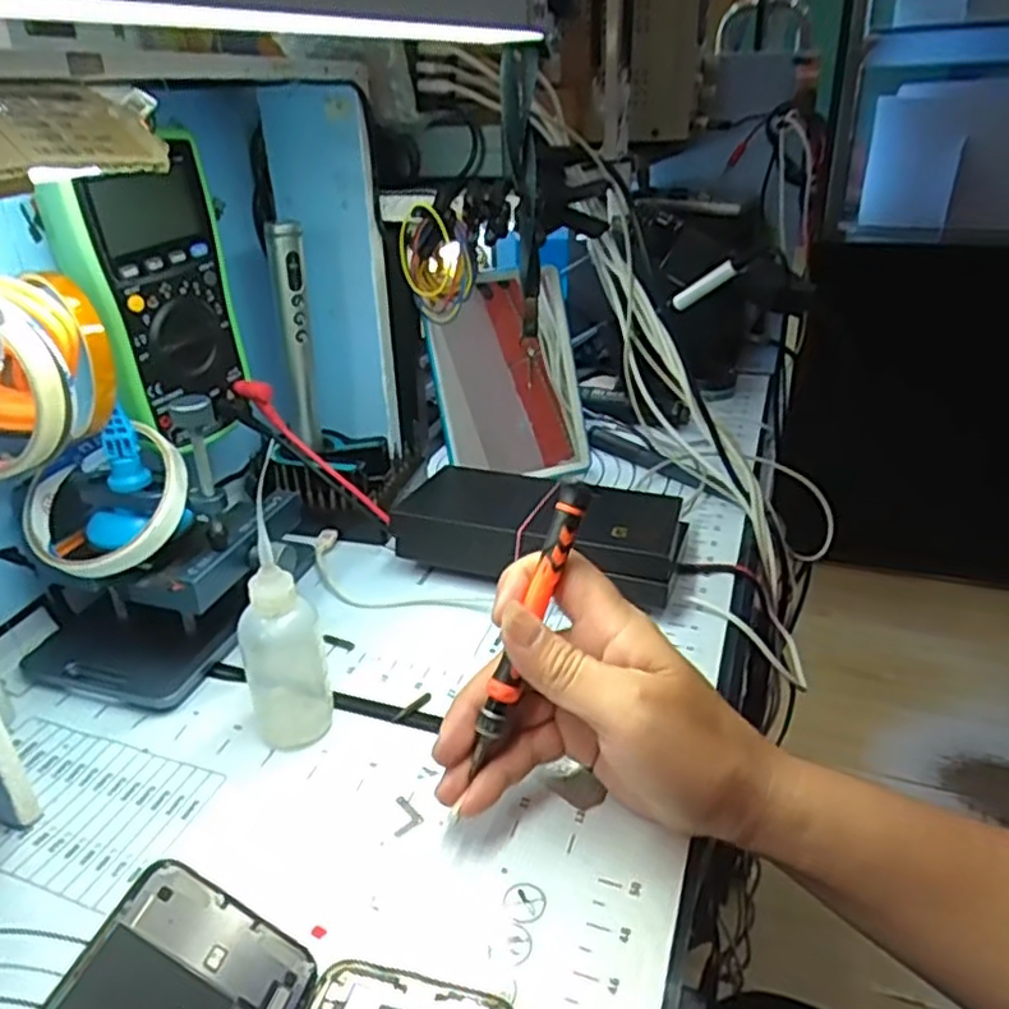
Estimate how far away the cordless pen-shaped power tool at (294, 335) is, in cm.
55.4
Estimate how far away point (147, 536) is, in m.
0.395
